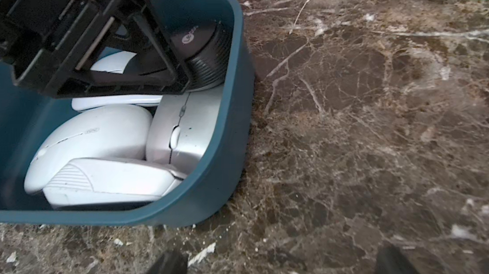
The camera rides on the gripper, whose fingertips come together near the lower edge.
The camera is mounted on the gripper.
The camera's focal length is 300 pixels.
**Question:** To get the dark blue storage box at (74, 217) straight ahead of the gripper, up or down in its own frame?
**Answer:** down

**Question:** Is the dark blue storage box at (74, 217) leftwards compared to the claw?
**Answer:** yes

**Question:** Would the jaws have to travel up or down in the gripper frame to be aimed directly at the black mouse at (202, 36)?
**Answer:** up

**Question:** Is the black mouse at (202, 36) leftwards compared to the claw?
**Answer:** yes

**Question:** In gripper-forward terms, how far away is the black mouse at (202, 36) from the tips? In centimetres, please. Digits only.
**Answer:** 14.4

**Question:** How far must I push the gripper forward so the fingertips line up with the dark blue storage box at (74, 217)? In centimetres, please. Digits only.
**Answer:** 4.7

